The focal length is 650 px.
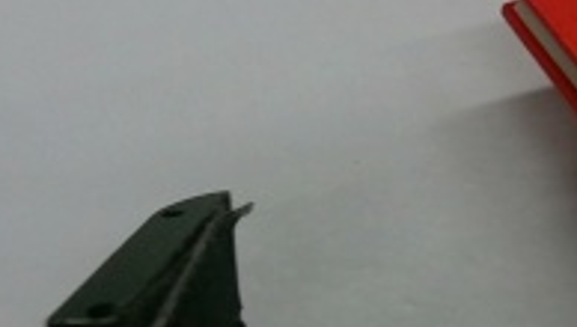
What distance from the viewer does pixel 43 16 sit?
0.663 feet

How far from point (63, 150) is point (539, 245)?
4.53 inches

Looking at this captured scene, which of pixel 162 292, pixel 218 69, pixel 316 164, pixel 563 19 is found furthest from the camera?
pixel 218 69

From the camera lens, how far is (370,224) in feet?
0.465

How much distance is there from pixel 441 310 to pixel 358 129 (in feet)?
0.168

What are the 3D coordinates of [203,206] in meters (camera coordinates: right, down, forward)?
(-0.011, 0.006, 0.093)

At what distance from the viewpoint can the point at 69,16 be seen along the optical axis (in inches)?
7.89

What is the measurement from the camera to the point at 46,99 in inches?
7.12

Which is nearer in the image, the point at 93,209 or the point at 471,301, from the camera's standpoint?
the point at 471,301

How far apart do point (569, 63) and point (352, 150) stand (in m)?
0.055

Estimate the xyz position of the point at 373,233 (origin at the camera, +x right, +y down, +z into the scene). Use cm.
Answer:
(1.9, 1.5, 14.0)

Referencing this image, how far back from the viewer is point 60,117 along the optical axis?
0.577ft

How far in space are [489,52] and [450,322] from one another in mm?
78

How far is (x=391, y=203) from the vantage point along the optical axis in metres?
0.144

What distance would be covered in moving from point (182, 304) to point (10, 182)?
0.335 ft

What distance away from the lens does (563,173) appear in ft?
0.462

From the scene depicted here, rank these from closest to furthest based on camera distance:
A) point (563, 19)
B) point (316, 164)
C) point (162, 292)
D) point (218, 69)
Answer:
point (162, 292) → point (563, 19) → point (316, 164) → point (218, 69)

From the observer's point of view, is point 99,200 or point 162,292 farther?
point 99,200

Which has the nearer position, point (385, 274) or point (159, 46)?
point (385, 274)

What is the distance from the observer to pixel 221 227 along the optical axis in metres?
0.090

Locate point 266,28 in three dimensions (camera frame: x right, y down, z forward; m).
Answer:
(-0.005, -0.038, 0.185)

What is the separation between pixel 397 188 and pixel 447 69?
0.130ft

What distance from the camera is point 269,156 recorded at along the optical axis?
15.8cm
